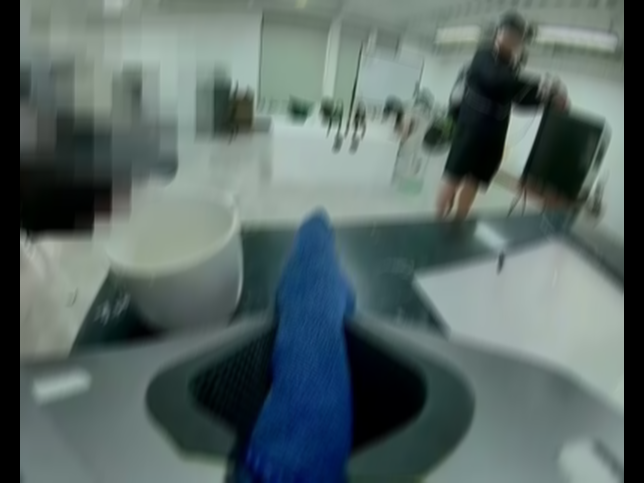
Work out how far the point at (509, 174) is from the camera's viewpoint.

I'd estimate 1.17 m.

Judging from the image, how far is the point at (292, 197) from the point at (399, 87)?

Close to 2.71 m.

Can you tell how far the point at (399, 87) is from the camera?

I'd estimate 3.06 m.

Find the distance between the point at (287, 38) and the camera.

3.56 m, roughly.

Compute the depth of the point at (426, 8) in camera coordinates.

That's 2.55 m.

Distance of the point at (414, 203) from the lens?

Its depth is about 2.38 m.

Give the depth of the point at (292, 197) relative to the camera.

Its depth is about 2.23 m.

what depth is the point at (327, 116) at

It's 3.81 m away.

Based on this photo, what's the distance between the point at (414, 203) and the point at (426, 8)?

Roughly 3.80 m in a straight line.

